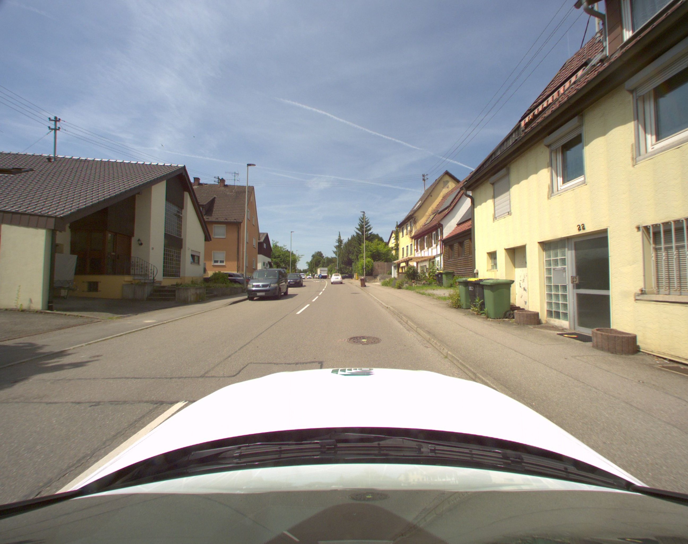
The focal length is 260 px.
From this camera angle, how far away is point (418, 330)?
6.34 metres

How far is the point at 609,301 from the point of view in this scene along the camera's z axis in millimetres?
4619

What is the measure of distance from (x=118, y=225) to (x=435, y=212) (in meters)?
23.6

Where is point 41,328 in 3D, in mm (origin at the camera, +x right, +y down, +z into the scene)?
(-8002, 1494, 6692)

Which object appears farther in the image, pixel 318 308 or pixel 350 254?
pixel 350 254

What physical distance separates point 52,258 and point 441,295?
50.1 feet

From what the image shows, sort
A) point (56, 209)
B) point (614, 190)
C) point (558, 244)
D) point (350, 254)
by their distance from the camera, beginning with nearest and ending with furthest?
1. point (614, 190)
2. point (558, 244)
3. point (56, 209)
4. point (350, 254)

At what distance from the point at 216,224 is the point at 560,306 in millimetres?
28797

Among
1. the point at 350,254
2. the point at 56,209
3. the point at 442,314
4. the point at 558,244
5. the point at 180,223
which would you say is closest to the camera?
the point at 558,244

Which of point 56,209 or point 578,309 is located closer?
point 578,309

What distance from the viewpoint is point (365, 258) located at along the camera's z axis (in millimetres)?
39821

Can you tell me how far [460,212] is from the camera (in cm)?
1926

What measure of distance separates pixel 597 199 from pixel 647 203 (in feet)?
2.74

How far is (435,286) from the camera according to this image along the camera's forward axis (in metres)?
18.2

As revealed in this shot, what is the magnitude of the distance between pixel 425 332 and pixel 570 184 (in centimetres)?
450

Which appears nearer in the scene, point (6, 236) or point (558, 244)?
point (558, 244)

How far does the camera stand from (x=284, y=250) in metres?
54.0

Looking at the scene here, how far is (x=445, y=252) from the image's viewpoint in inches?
741

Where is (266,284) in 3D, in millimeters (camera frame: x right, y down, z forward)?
(-4896, 810, 15232)

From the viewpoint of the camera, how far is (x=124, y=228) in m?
13.3

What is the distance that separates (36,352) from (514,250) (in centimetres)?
1184

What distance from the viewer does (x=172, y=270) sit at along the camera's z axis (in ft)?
55.2

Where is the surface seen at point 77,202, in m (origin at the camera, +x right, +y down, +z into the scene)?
(-10.28, -2.54, 9.76)
